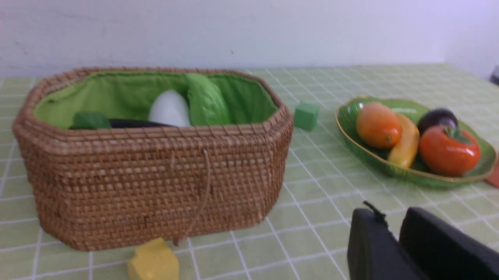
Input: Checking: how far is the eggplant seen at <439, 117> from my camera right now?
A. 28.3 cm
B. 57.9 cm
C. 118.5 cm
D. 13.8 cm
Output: B
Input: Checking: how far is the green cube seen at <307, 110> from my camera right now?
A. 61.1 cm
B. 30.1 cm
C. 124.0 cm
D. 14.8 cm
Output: A
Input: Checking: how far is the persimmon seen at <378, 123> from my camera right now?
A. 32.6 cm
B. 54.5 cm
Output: B
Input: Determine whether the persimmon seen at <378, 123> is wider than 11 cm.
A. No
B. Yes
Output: A
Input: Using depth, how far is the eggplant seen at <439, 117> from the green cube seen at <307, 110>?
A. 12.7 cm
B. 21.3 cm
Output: B
